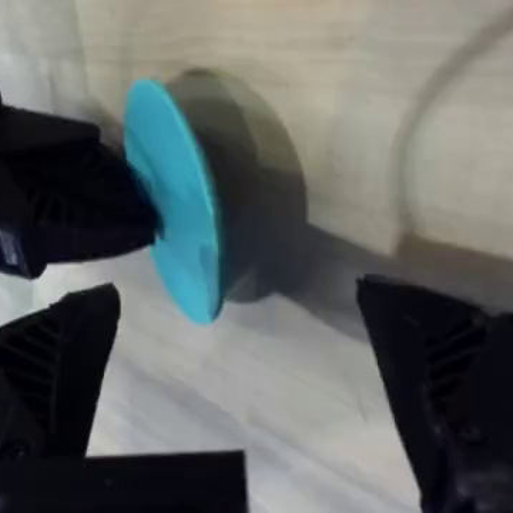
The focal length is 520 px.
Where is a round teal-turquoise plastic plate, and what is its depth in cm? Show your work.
Pixel: (164, 154)
Edges: (146, 80), (209, 321)
Size in pixels = sqrt((209 - 146)^2 + (321 - 80)^2) = 249 px
Physical size ≈ 10.7 cm
Depth = focal length * physical size / size in pixels = 520 * 10.7 / 249 = 22.3 cm
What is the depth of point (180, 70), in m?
0.247
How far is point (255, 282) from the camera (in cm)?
25.5
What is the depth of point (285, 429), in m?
0.272
